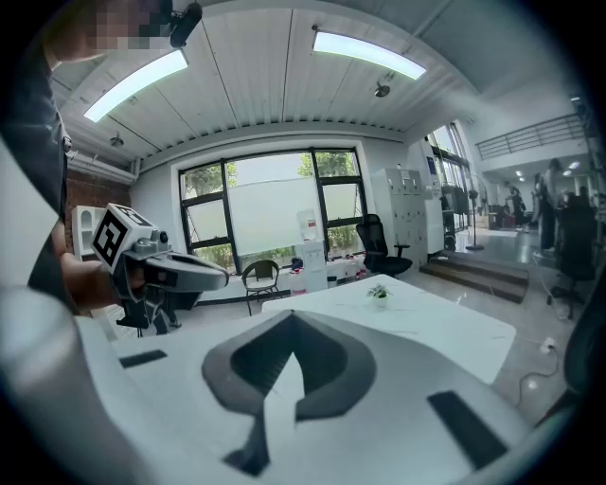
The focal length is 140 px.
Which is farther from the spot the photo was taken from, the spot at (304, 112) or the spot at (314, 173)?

the spot at (314, 173)

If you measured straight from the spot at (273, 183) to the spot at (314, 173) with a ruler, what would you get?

0.80 metres

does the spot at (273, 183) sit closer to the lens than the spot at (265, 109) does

no

